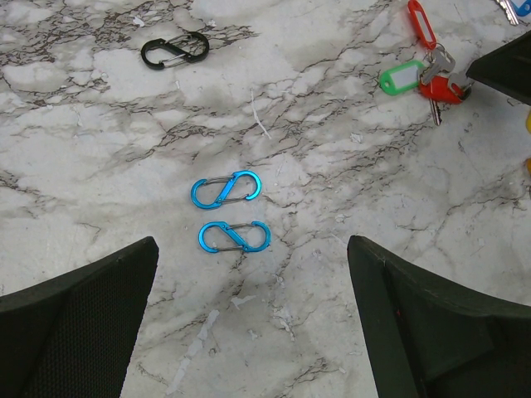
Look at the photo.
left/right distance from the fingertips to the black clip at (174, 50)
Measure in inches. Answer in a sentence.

The sideways correction needed to align the end effector with the black clip at (174, 50) is 2.4 in left.

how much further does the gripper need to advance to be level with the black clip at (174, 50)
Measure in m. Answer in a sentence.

The forward distance from the fingertips along the gripper's axis to the black clip at (174, 50) is 0.161 m.

